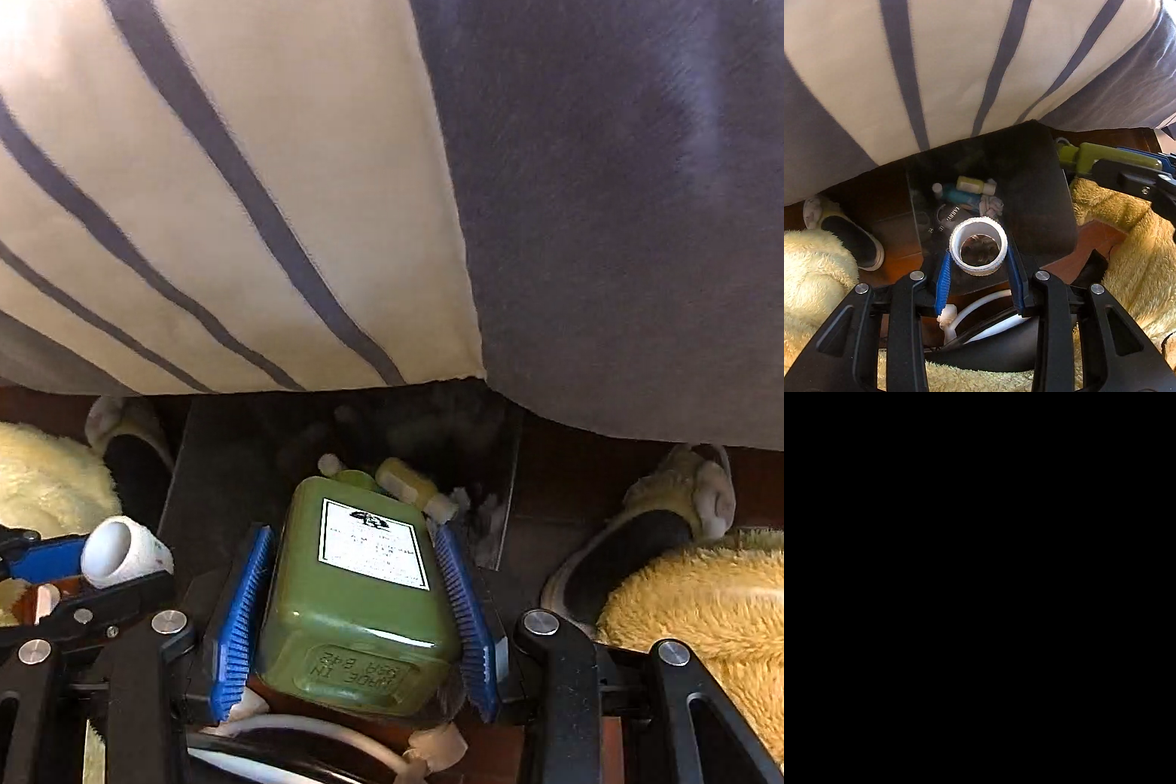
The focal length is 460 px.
Which lies at a shorter distance from the camera: the point at 663,425 or the green rectangular bottle at pixel 362,597?
Answer: The green rectangular bottle at pixel 362,597.
distance the point at 384,225 and the green rectangular bottle at pixel 362,597
Answer: 0.080 m.
Need depth of the point at 58,161 from the camera.
Answer: 0.082 m.
